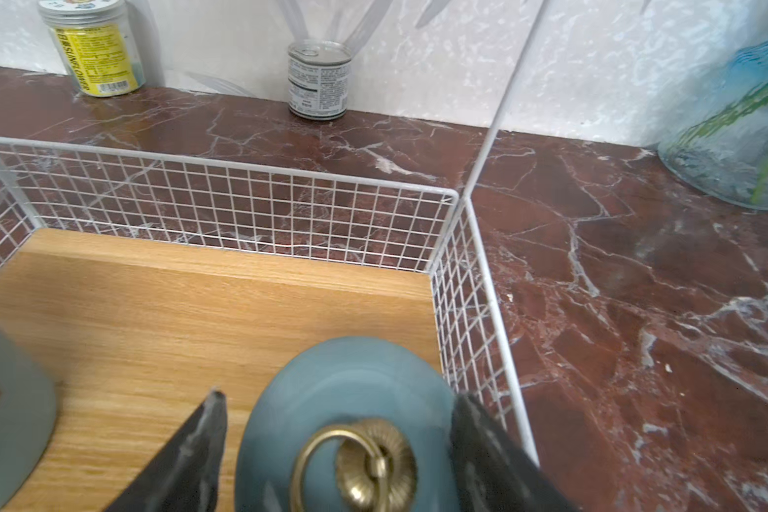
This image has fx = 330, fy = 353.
Prompt: Not the length, the width: how wide is the small tin at <319, 60>?
1. 8 millimeters 2. 16 millimeters 3. 69 millimeters 4. 33 millimeters
Response: 3. 69 millimeters

Prompt: What's the distance from my viewpoint to the small tin at <319, 60>?
1. 363 millimeters 2. 912 millimeters 3. 575 millimeters 4. 229 millimeters
Response: 1. 363 millimeters

